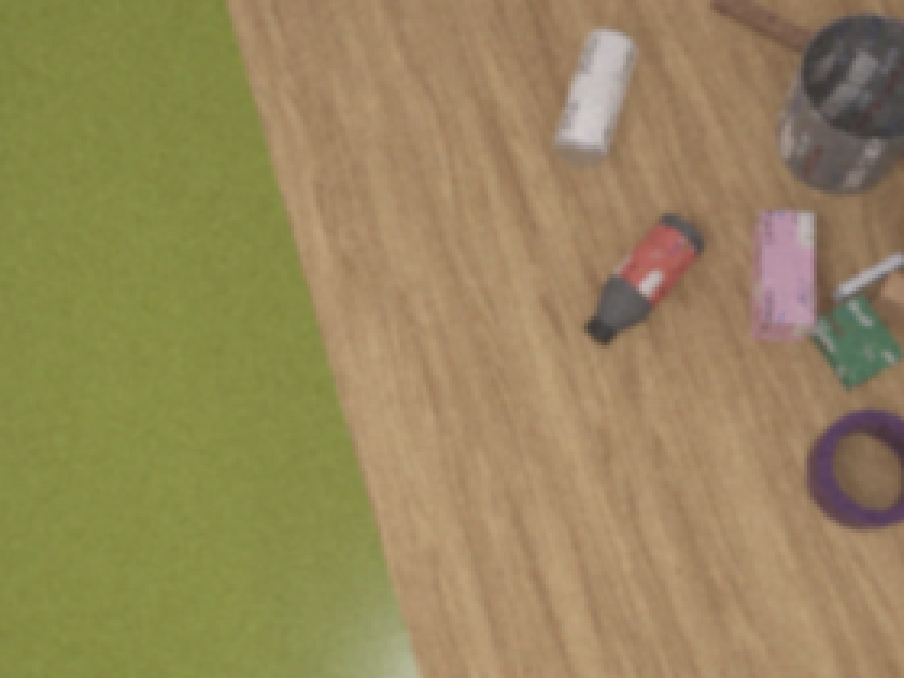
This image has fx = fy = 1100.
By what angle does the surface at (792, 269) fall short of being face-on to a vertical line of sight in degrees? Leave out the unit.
0
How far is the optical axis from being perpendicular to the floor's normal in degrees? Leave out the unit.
73
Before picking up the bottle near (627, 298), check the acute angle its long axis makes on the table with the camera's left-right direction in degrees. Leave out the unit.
49
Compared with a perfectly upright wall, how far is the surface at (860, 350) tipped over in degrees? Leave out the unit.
90
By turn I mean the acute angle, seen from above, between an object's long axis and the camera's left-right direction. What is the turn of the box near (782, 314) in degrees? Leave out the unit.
85
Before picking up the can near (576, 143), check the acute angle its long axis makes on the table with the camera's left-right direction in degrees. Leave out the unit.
72
